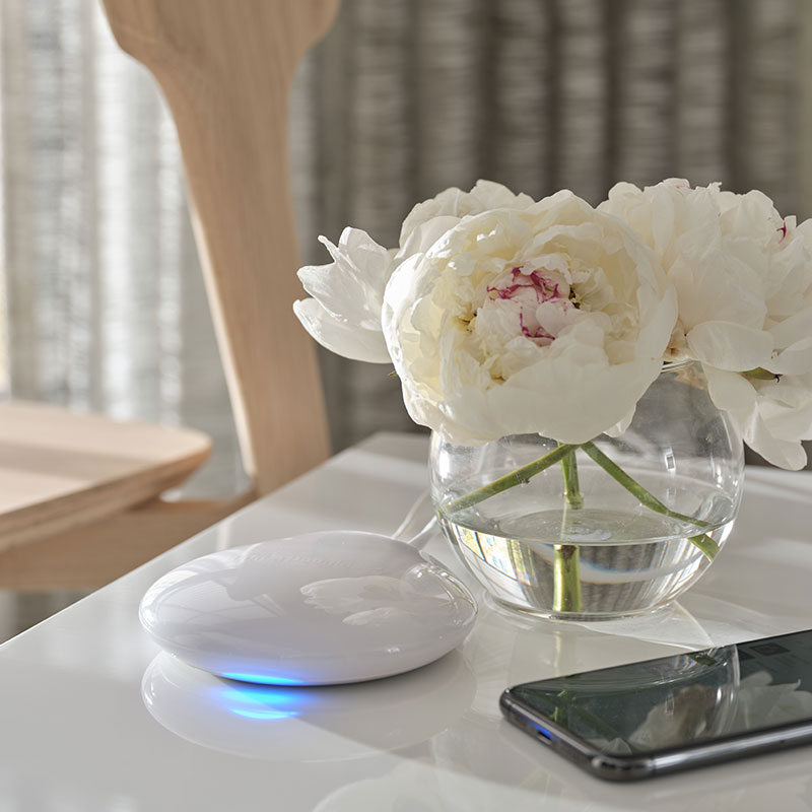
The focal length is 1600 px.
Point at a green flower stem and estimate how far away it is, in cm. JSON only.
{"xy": [567, 551], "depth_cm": 63.9}
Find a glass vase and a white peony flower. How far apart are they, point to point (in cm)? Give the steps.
Glass vase: pixel (598, 505), depth: about 66.1 cm
White peony flower: pixel (527, 322), depth: about 57.9 cm
Offset across the image: about 8.0 cm
Depth offset = 66.1 - 57.9 = 8.2 cm
Distance = sqrt(offset across the image^2 + depth offset^2) = sqrt(8.0^2 + 8.2^2) = 11.5 cm
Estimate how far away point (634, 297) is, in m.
0.59
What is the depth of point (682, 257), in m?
0.60
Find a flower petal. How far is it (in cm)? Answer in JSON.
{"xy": [341, 334], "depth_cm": 65.7}
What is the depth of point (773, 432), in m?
0.64
